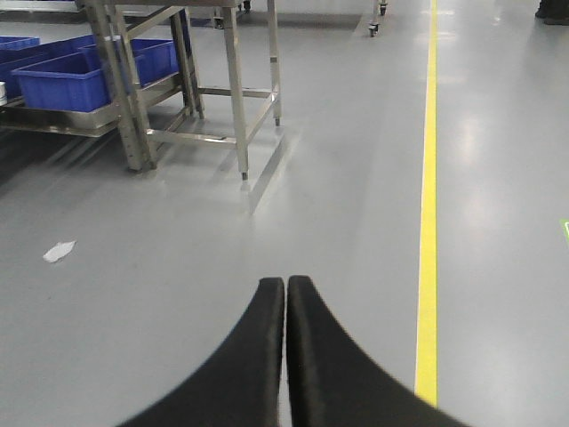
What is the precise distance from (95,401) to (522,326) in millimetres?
1224

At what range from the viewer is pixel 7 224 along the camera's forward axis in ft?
5.947

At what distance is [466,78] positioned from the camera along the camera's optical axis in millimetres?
2968

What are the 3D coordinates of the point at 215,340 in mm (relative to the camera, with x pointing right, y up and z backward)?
(-203, -420, -1310)

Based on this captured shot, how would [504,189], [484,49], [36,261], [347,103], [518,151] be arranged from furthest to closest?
[484,49], [347,103], [518,151], [504,189], [36,261]

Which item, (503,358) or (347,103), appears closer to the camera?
(503,358)

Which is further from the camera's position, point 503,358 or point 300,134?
point 300,134

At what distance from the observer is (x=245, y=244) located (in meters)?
1.658

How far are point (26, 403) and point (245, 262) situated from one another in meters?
0.747

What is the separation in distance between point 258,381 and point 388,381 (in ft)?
0.068

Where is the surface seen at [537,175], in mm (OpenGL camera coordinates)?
(1136, 106, -1985)

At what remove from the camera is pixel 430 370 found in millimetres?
1207

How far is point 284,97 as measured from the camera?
2.805 metres

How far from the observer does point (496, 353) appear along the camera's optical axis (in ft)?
4.090

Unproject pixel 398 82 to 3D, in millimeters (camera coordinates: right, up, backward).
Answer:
(765, 781, -2941)

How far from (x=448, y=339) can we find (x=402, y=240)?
43.8 centimetres

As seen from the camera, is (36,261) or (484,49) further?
(484,49)

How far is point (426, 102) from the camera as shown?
2662 mm

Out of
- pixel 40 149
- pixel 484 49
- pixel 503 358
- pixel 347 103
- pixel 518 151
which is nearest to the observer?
pixel 503 358

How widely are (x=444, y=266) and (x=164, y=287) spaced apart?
96.4cm

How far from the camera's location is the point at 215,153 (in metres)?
2.238

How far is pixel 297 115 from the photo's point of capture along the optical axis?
257.7 cm

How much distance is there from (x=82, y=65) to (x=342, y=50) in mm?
2058
